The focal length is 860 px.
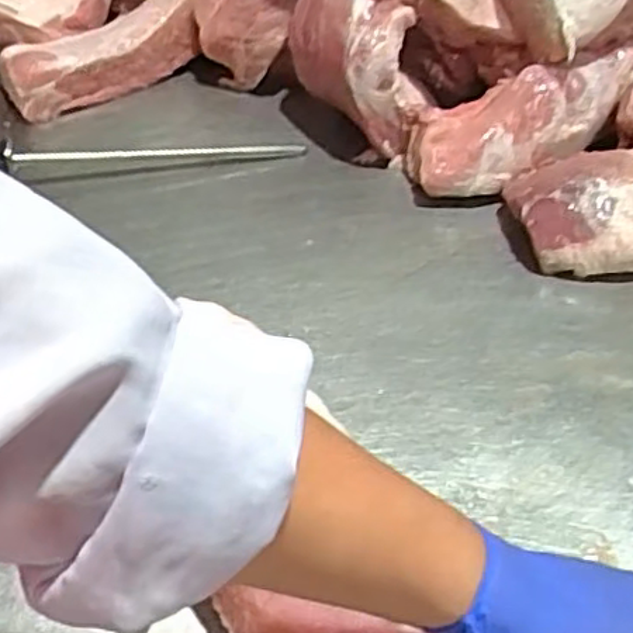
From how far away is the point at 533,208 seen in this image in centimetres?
74.6

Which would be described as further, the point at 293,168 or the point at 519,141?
the point at 293,168

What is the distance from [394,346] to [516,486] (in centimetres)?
15.8

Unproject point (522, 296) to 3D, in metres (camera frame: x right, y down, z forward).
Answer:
(0.176, -0.017, 0.729)

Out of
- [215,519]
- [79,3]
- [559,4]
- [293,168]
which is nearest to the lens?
[215,519]

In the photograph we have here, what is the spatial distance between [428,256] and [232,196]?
0.21 m

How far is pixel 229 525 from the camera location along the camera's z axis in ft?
0.94

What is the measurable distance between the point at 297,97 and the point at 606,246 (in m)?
0.43

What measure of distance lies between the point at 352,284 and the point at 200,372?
0.47 m

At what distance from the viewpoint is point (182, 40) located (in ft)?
3.30

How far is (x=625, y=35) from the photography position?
84.2cm

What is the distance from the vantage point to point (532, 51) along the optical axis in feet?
2.85

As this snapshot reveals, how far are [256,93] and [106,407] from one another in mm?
794

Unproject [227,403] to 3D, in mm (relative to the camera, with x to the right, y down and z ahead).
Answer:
(-30, 29, 289)

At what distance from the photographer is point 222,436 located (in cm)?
28.4

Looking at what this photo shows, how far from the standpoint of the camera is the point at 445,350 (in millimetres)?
684

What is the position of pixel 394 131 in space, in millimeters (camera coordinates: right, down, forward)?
(79, -187, 862)

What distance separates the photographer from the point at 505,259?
76.8 centimetres

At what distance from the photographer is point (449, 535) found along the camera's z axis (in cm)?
32.9

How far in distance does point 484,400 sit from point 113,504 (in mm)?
410

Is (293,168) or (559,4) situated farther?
(293,168)

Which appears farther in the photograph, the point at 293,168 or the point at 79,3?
the point at 79,3

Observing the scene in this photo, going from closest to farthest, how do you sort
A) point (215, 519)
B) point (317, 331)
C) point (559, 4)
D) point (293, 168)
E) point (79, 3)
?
point (215, 519) < point (317, 331) < point (559, 4) < point (293, 168) < point (79, 3)
